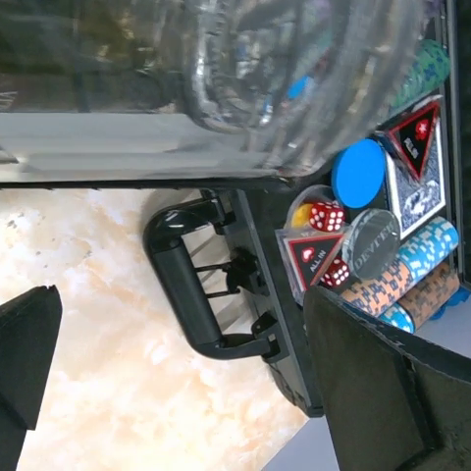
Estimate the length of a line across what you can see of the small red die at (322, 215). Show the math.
True size ~ 2.4 cm
Endpoints: (310, 214), (343, 217)
Apparent size = sqrt((343 - 310)**2 + (217 - 214)**2) = 33 px
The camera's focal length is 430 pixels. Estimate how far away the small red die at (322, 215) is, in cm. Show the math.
Depth = focal length * true size / apparent size = 430 * 2.4 / 33 = 31.3 cm
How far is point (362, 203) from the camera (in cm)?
31.5
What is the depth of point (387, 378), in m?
0.089
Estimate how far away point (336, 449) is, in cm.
12.2
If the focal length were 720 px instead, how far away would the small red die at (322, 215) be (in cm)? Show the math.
Depth = focal length * true size / apparent size = 720 * 2.4 / 33 = 52.4 cm
